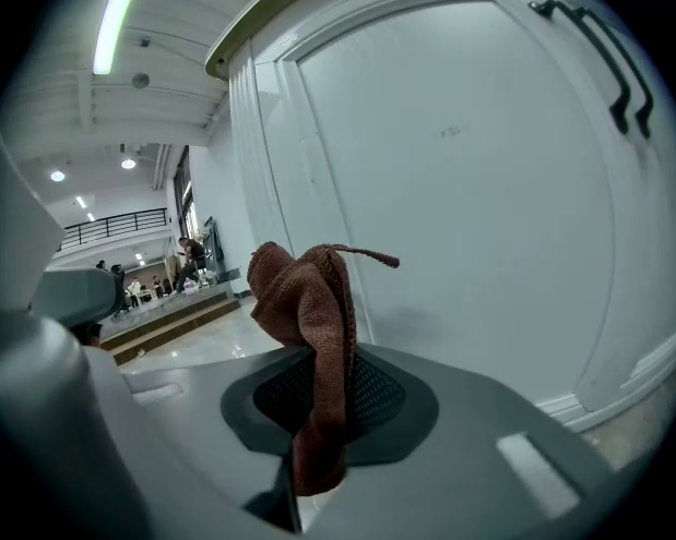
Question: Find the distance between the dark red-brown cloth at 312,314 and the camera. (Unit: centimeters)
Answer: 8.6 cm.

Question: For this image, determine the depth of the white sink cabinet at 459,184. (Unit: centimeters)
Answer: 7.1 cm.

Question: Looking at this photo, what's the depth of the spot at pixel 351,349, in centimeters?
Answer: 8.7 cm.

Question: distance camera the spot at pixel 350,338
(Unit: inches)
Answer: 3.5 in.

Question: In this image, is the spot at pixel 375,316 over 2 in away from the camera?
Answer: Yes.

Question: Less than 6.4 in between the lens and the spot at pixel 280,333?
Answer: Yes.

